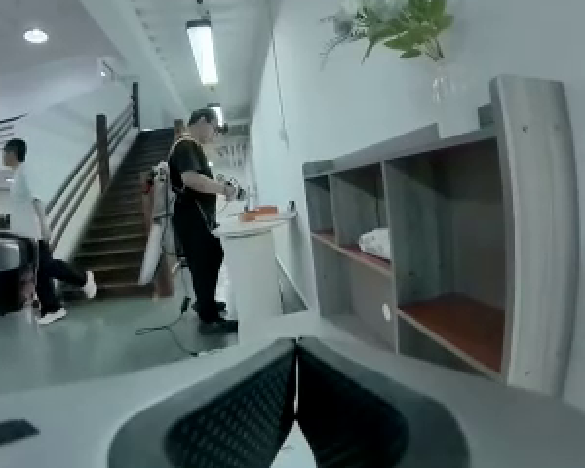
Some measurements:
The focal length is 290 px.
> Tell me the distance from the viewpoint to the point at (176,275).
2999 millimetres.
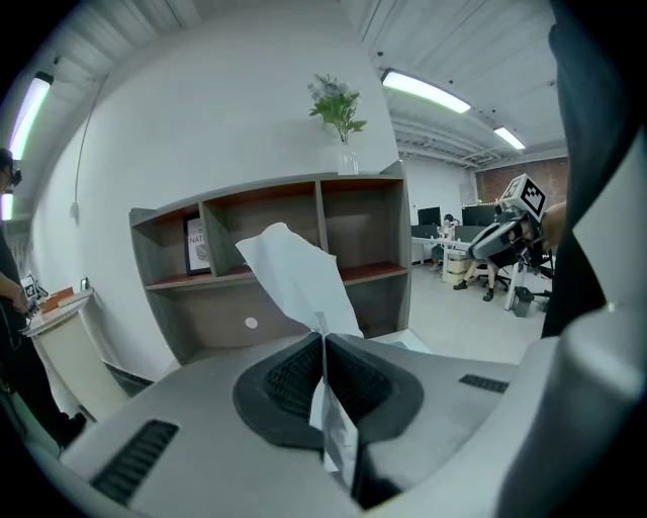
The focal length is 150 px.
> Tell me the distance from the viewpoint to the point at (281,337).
561 millimetres.
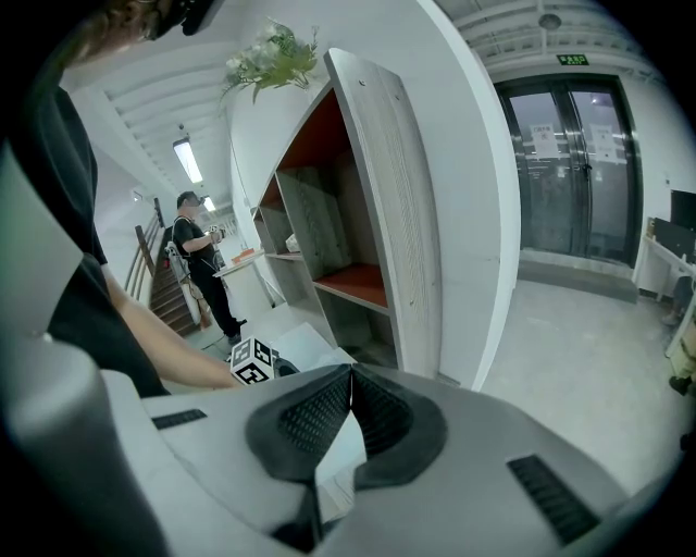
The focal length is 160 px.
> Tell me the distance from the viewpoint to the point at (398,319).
200 millimetres.
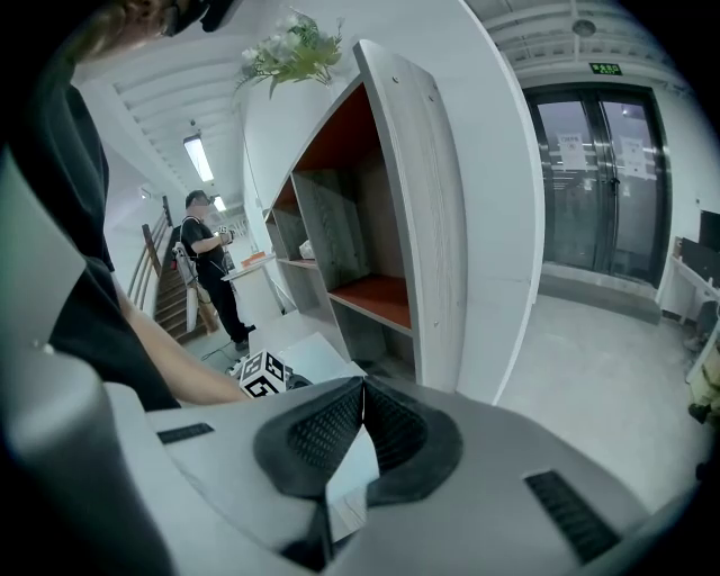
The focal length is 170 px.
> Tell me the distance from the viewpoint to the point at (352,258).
407 millimetres.
